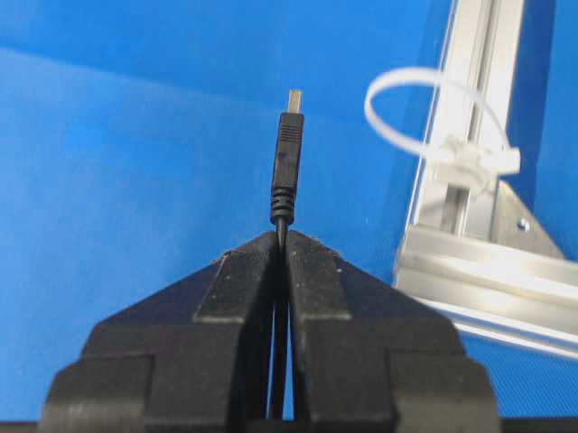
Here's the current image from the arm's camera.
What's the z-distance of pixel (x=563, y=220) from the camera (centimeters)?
24.8 centimeters

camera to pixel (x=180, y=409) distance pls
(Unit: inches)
2.5 inches

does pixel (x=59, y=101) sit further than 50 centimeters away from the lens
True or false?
false

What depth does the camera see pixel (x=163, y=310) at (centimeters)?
8.6 centimeters

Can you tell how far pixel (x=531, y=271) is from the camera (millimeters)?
212 millimeters

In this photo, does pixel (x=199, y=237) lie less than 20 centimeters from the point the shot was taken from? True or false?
false

